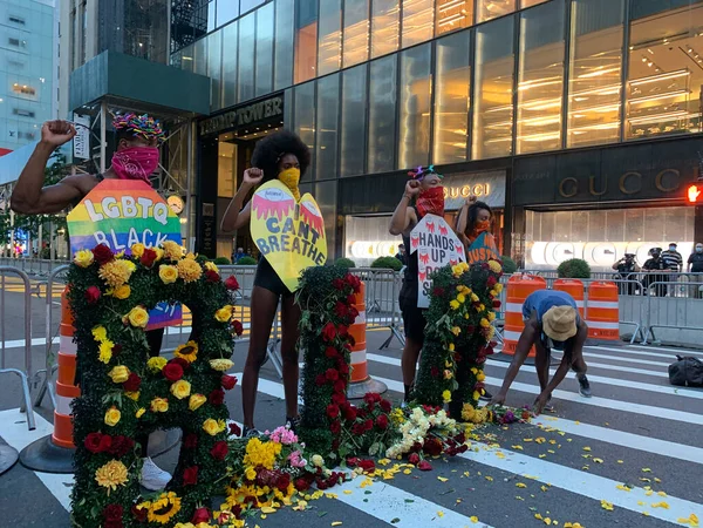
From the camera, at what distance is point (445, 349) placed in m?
4.43

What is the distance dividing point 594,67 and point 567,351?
15.0m

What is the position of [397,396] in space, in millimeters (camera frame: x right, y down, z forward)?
(483, 1376, 5738)

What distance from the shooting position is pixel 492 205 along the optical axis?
19453 mm

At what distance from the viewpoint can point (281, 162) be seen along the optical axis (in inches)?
155

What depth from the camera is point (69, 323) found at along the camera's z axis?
3828 mm

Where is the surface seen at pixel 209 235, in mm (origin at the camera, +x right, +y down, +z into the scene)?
(-8873, -1789, 34250)

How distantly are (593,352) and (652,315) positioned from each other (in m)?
2.89

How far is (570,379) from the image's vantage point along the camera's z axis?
6.92 m

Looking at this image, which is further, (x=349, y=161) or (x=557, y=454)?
(x=349, y=161)

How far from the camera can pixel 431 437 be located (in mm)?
3982

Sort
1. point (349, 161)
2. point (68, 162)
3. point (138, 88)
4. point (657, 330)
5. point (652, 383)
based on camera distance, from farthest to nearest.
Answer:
1. point (68, 162)
2. point (138, 88)
3. point (349, 161)
4. point (657, 330)
5. point (652, 383)

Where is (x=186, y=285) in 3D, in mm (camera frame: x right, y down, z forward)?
(-847, 111, 2826)

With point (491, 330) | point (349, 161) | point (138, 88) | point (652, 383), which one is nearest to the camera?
point (491, 330)

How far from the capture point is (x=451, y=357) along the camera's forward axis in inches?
177

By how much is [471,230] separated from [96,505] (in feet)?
13.8

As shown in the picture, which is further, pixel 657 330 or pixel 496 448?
pixel 657 330

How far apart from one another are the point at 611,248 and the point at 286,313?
54.4 ft

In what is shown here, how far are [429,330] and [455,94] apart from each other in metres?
17.7

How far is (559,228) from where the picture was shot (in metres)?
18.7

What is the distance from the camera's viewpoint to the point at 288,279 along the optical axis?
363 cm

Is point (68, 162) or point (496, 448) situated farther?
point (68, 162)

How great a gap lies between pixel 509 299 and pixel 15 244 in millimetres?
42348
